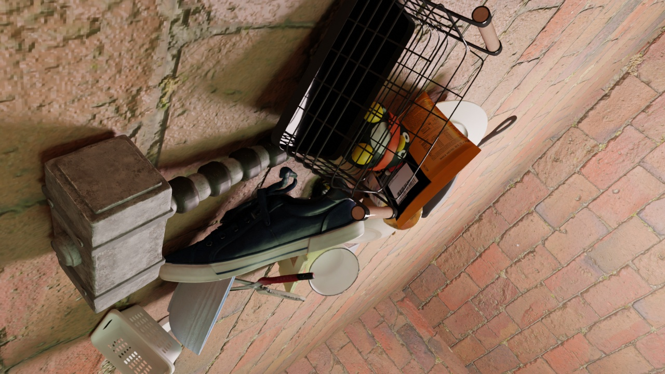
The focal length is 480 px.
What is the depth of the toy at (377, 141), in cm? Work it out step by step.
Edges: (383, 105), (355, 166)
Real size across the line of sight ≈ 10.0 cm
Size in the image = sqrt((383 - 355)^2 + (166 - 105)^2) = 67 px
Distance = focal length * real size / size in the image = 480 * 10.0 / 67 = 71.6 cm
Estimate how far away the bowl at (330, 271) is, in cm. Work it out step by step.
Edges: (308, 269), (359, 269)
Real size across the line of sight ≈ 10.9 cm
Size in the image = 359 - 308 = 51 px
Distance = focal length * real size / size in the image = 480 * 10.9 / 51 = 102.6 cm
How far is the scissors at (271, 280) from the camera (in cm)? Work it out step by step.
Edges: (232, 287), (310, 279)
Real size across the line of sight ≈ 15.6 cm
Size in the image = sqrt((310 - 232)^2 + (287 - 279)^2) = 78 px
Distance = focal length * real size / size in the image = 480 * 15.6 / 78 = 96.0 cm
